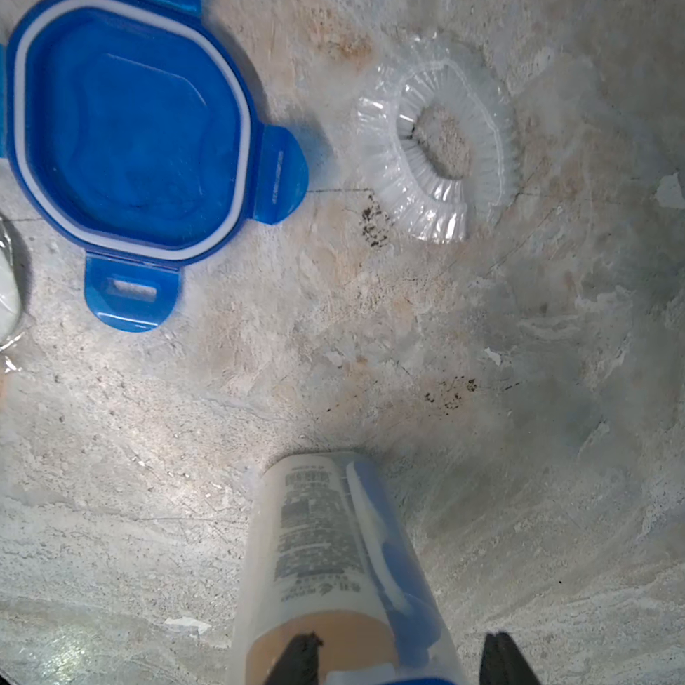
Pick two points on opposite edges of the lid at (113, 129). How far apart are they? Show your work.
Physical span ≈ 8.6 cm
Endpoints: (29, 197), (220, 44)
Apparent span = √((220 - 29)² + (197 - 44)²) = 245 px
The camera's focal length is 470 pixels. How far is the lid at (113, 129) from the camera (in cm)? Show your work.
Distance from the camera = focal length · physical span / apparent span = 470 · 8.6 / 245 = 16.5 cm
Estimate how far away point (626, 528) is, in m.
0.302
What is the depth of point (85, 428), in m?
0.209
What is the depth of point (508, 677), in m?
0.081
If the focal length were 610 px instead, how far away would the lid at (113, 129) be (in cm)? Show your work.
Distance from the camera = focal length · physical span / apparent span = 610 · 8.6 / 245 = 21.4 cm
